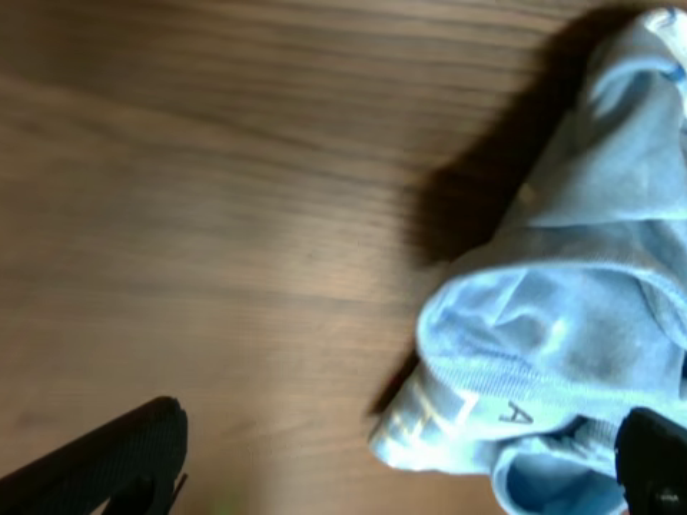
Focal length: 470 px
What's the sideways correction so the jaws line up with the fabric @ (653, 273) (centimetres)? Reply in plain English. To be in line with the fabric @ (653, 273), the fingertips should slide 7.2 centimetres right.
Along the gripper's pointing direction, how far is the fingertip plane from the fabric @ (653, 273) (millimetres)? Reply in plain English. The approach depth from the fingertips to the fabric @ (653, 273) is about 46 millimetres.
